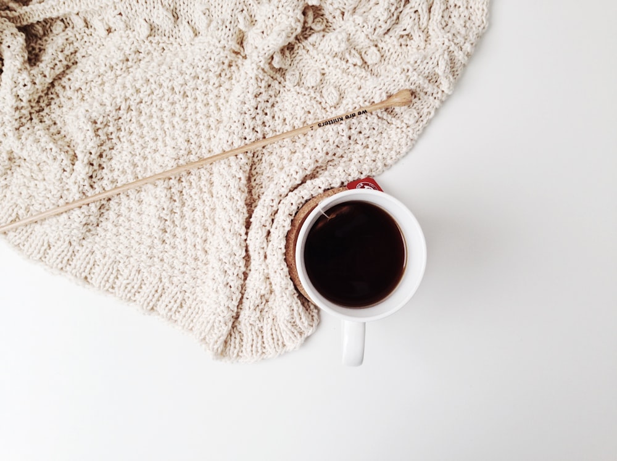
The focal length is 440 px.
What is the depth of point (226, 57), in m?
0.344
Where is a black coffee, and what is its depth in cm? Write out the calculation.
Location: (355, 254)
Edge pixels: (352, 306), (358, 201)
Size in the image = sqrt((358 - 352)^2 + (306 - 201)^2) = 105 px
Real size: about 7.2 cm
Distance from the camera = focal length * real size / size in the image = 440 * 7.2 / 105 = 30.2 cm
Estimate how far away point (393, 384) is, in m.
0.366
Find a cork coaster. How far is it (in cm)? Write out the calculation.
Location: (295, 235)
Edge pixels: (291, 279), (328, 189)
Size in the image = sqrt((328 - 291)^2 + (279 - 189)^2) = 97 px
Real size: about 7.3 cm
Distance from the camera = focal length * real size / size in the image = 440 * 7.3 / 97 = 33.1 cm
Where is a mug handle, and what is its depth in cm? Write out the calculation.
Location: (353, 342)
Edge pixels: (353, 366), (354, 321)
Size in the image = sqrt((354 - 353)^2 + (366 - 321)^2) = 45 px
Real size: about 2.9 cm
Distance from the camera = focal length * real size / size in the image = 440 * 2.9 / 45 = 28.4 cm
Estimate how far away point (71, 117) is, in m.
0.353
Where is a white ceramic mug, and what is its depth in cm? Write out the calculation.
Location: (388, 302)
Edge pixels: (348, 364), (382, 192)
Size in the image = sqrt((382 - 348)^2 + (364 - 192)^2) = 175 px
Real size: about 11.2 cm
Distance from the camera = focal length * real size / size in the image = 440 * 11.2 / 175 = 28.2 cm
